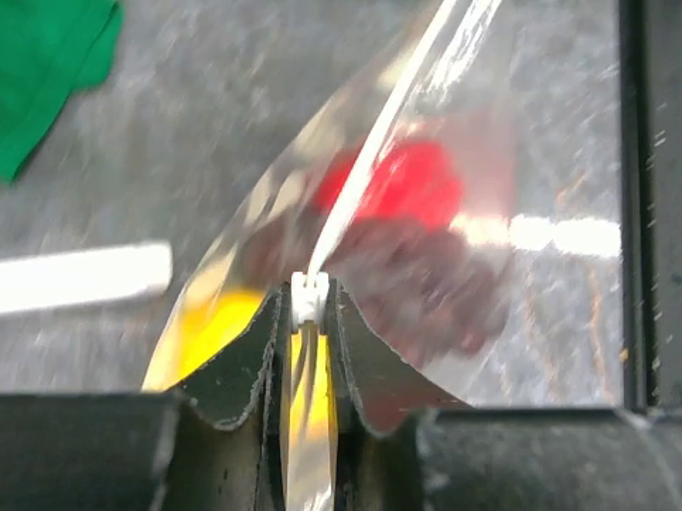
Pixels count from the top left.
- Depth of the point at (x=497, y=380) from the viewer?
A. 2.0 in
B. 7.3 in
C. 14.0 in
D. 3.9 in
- C.
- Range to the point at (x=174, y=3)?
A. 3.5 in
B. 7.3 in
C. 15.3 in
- C.
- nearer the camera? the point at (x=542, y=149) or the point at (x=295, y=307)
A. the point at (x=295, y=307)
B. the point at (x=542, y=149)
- A.
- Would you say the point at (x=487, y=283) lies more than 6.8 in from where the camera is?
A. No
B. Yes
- B.
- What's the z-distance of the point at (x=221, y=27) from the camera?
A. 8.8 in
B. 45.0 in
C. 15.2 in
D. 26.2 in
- C.
